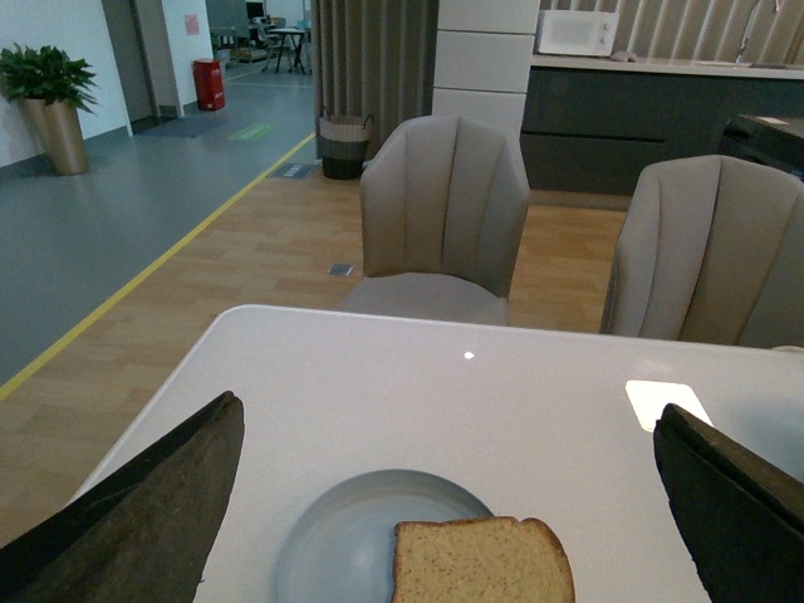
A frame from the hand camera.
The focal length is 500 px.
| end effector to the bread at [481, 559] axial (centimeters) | 16.9 |
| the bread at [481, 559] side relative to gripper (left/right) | right |
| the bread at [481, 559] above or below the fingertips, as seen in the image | below |
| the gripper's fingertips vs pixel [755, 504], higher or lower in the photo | higher |
